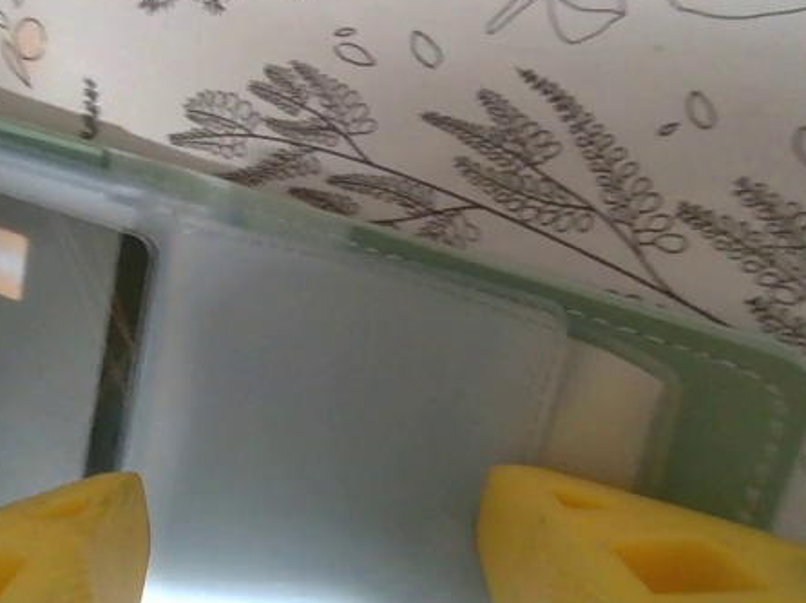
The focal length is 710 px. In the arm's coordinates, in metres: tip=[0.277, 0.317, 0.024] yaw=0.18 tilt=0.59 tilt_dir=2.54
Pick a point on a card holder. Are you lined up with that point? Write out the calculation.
Card holder: at (705, 417)
Where the gripper would land: (344, 480)
Error right in the picture ≈ 0.045 m
Error up in the picture ≈ 0.013 m
Picture right, in the arm's axes = (cos(yaw), sin(yaw)) = (cos(0.18), sin(0.18)) = (0.984, 0.179)
Picture up, in the arm's axes = (-sin(yaw), cos(yaw)) = (-0.179, 0.984)
Move = error right · picture right + error up · picture up = 0.045 · (0.984, 0.179) + 0.013 · (-0.179, 0.984) = (0.042, 0.021) m
Target = tip + move = (0.277, 0.317) + (0.042, 0.021) = (0.319, 0.338) m
Distance to move = √(0.042² + 0.021²) = 0.047 m
Lined up (within 0.02 m)? 0.047 ≥ 0.02, so no
